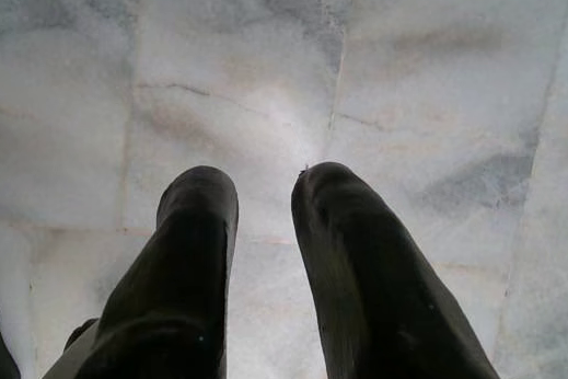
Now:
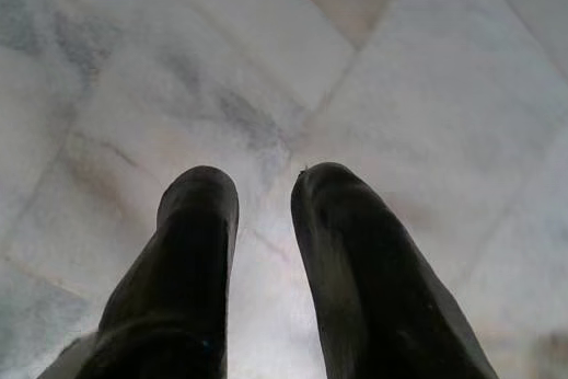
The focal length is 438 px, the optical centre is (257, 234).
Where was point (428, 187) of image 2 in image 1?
[490, 6]
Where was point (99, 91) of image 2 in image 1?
[144, 36]
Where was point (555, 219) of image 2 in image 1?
out of view
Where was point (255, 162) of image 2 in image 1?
[317, 47]
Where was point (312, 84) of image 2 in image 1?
out of view
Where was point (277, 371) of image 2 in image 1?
hidden
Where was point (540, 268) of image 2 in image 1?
out of view
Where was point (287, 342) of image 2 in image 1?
[410, 209]
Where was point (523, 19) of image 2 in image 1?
out of view
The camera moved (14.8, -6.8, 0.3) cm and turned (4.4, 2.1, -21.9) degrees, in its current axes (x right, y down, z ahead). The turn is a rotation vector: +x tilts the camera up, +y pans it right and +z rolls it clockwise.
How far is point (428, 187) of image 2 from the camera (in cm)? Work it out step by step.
Match in image 1: (490, 6)
Lens distortion: small
Without the rotation = (490, 6) rotated by (-4.4, -2.1, 21.9) degrees = (522, 144)
Disparity in x = 522 − 428 = 94 px
Pixels from centre = 522 − 257 = 265 px
Depth = (focal length × move right − pixels from centre × move ahead) ÷ disparity = (438 × 14.8 − 265 × 0.3) ÷ 94 = (6482.4 − 79.5) ÷ 94 = 6402.9 ÷ 94 = 68.1 cm
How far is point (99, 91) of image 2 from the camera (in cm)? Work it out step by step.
Match in image 1: (144, 36)
Lens distortion: small
Without the rotation = (144, 36) rotated by (-4.4, -2.1, 21.9) degrees = (205, 44)
Disparity in x = 205 − 99 = 106 px
Pixels from centre = 205 − 257 = -52 px
Depth = (focal length × move right − pixels from centre × move ahead) ÷ disparity = (438 × 14.8 − (-52) × 0.3) ÷ 106 = (6482.4 − (-15.6)) ÷ 106 = 6498 ÷ 106 = 61.3 cm
